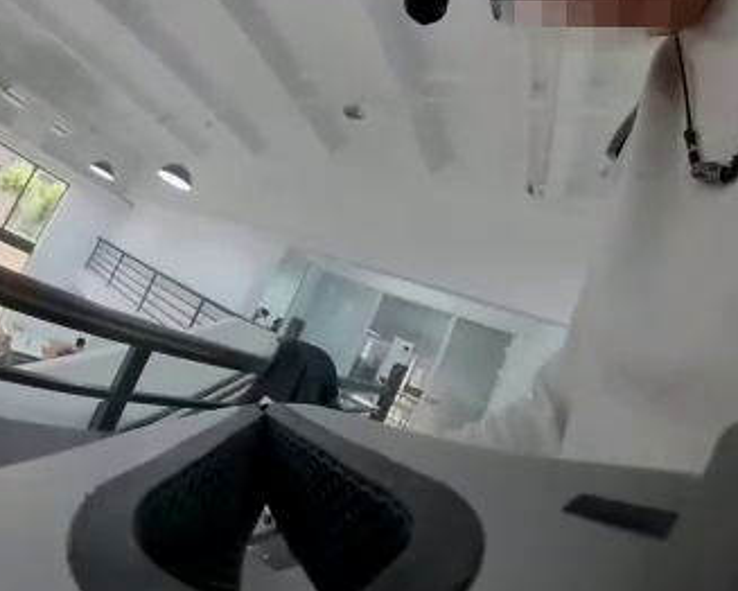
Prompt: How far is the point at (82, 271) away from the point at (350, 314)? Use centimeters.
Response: It's about 558.7 centimeters.

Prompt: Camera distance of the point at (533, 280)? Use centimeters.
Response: Somewhere near 346.4 centimeters.

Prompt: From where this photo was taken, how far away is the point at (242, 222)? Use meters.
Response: 4.985 meters.

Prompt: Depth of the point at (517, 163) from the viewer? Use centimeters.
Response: 343.6 centimeters from the camera.

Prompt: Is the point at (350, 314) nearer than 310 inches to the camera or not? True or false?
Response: true

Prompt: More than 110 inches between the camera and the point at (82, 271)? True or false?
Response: true

